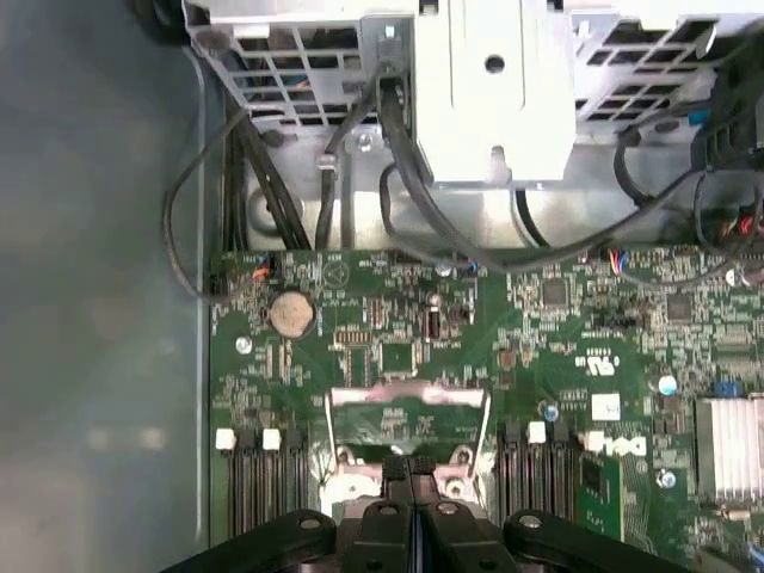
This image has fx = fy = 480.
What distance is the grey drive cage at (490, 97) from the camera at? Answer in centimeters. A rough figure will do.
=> 14 cm
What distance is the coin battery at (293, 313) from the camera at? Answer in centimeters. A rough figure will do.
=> 22 cm
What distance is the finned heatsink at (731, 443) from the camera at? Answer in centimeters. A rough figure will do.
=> 21 cm
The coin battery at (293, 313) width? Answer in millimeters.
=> 21 mm
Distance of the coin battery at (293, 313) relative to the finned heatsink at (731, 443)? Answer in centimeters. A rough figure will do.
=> 20 cm
